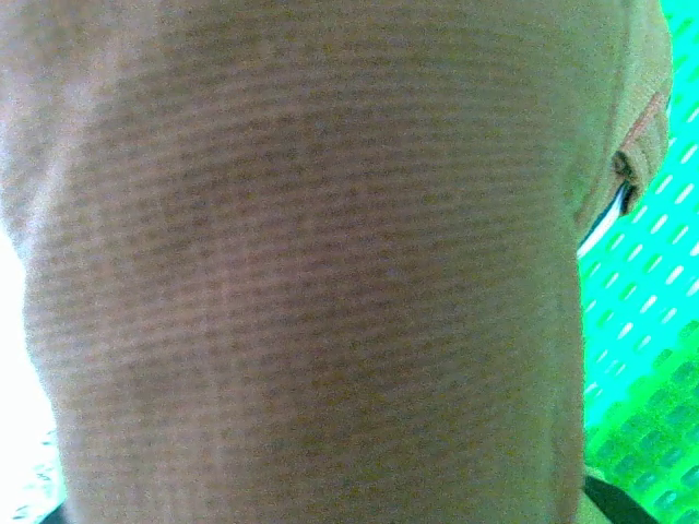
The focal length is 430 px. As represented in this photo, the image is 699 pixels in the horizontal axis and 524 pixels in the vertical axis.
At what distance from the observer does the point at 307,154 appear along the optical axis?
0.054 meters

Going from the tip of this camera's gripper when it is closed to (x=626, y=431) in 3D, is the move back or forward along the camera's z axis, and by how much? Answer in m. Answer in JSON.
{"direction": "forward", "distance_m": 0.051}

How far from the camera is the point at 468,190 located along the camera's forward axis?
59 mm

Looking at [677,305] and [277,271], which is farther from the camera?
[677,305]

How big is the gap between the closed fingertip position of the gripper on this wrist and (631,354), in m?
0.110

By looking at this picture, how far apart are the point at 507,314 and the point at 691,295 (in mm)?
115

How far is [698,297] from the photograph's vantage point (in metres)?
0.137

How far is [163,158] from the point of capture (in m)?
0.052

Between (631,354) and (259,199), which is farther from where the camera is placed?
(631,354)

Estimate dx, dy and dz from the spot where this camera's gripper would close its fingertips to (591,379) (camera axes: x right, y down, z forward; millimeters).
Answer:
(86, 5, 60)

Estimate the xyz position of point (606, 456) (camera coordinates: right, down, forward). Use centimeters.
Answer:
(8.8, 6.5, 14.6)

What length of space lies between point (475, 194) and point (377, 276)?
0.72 inches

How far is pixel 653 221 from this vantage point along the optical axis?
5.76 inches

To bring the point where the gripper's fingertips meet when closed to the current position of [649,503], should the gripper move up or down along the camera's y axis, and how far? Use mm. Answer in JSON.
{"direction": "down", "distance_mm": 41}

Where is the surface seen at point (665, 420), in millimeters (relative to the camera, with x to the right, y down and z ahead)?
(102, 50, 138)

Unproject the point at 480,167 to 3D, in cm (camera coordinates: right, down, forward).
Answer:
(1.8, -1.4, 6.0)

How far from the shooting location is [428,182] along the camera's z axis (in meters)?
0.057

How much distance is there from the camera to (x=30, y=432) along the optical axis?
211 millimetres

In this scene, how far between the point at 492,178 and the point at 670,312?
0.396 feet

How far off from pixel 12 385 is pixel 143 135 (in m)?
0.199

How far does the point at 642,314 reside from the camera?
0.478ft

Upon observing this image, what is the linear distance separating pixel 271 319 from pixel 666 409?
14.6 cm

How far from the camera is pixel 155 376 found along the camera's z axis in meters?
0.055
